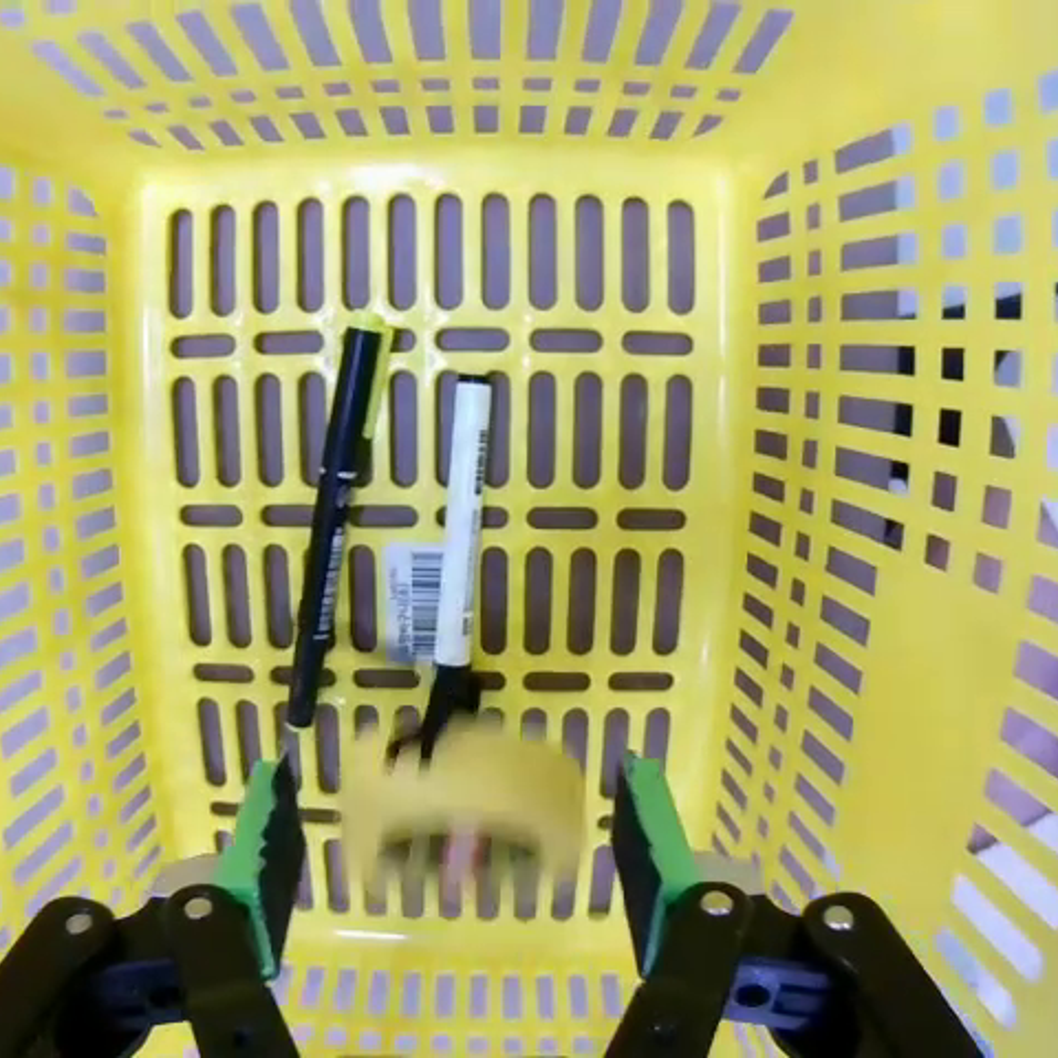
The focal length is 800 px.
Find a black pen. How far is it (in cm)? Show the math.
Pixel: (331, 532)
Edge pixels: (298, 728), (367, 331)
Span in the image = √((367 − 298)² + (728 − 331)²) = 403 px
True span ≈ 12.6 cm
Distance = focal length × true span ÷ span in the image = 800 × 12.6 ÷ 403 = 25.0 cm
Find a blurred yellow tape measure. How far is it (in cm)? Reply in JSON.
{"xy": [463, 805], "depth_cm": 21.4}
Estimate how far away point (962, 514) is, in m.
0.128
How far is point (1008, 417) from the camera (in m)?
0.114
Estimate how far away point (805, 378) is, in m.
0.187
